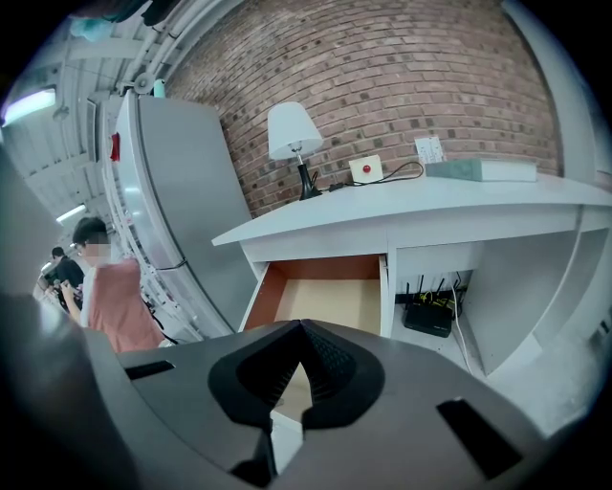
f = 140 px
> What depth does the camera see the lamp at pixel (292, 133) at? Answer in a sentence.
The depth of the lamp at pixel (292, 133) is 39 cm.
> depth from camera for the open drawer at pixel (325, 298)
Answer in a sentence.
The camera depth at the open drawer at pixel (325, 298) is 34 cm.
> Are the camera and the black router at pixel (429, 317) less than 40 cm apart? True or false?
False.
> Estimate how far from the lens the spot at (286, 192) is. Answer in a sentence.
Seen from the camera, the spot at (286, 192) lies at a depth of 78 cm.
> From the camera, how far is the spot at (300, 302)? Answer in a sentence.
The distance between the lens and the spot at (300, 302) is 36 cm.
